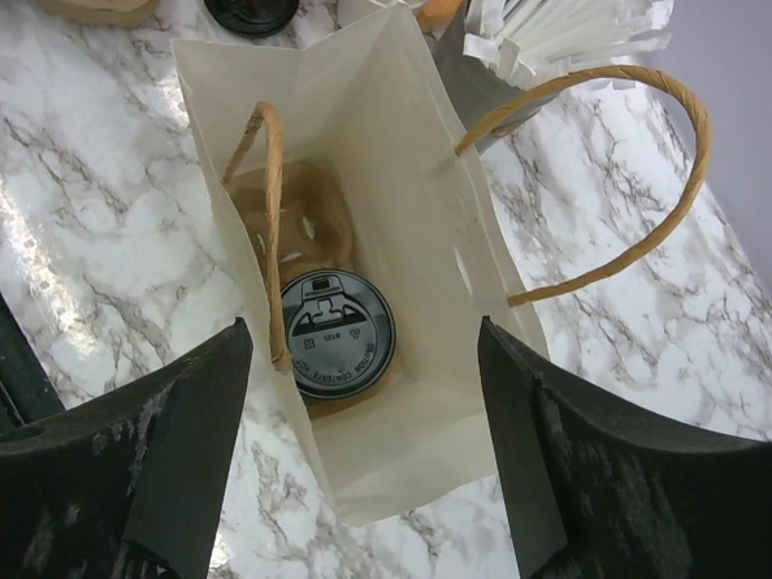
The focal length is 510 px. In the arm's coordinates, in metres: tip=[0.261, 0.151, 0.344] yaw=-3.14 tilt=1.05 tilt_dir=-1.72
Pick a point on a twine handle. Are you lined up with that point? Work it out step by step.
Twine handle: pixel (656, 78)
Going straight down, the gripper lands at: (300, 345)
Gap right in the image ≈ 0.098 m
Gap up in the image ≈ 0.085 m
Image right, in the arm's axes = (cos(yaw), sin(yaw)) = (cos(-3.14), sin(-3.14)) = (-1.000, -0.002)
Image up, in the arm's axes = (-sin(yaw), cos(yaw)) = (0.002, -1.000)
Move = gap right × image right + gap up × image up = 0.098 × (-1.000, -0.002) + 0.085 × (0.002, -1.000) = (-0.098, -0.085) m
New position = tip + move = (0.261, 0.151) + (-0.098, -0.085) = (0.163, 0.066) m
Length of the move = √((-0.098)² + (-0.085)²) = 0.130 m
Lined up (within 0.02 m)? 0.130 ≥ 0.02, so no
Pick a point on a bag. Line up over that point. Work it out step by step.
Bag: pixel (356, 103)
Going straight down, the gripper lands at: (300, 345)
Gap right in the image ≈ 0.027 m
Gap up in the image ≈ 0.148 m
Image right, in the arm's axes = (cos(yaw), sin(yaw)) = (cos(-3.14), sin(-3.14)) = (-1.000, -0.002)
Image up, in the arm's axes = (-sin(yaw), cos(yaw)) = (0.002, -1.000)
Move = gap right × image right + gap up × image up = 0.027 × (-1.000, -0.002) + 0.148 × (0.002, -1.000) = (-0.027, -0.148) m
New position = tip + move = (0.261, 0.151) + (-0.027, -0.148) = (0.234, 0.003) m
Length of the move = √((-0.027)² + (-0.148)²) = 0.150 m
Already lined up (within 0.02 m)? 0.150 ≥ 0.02, so no
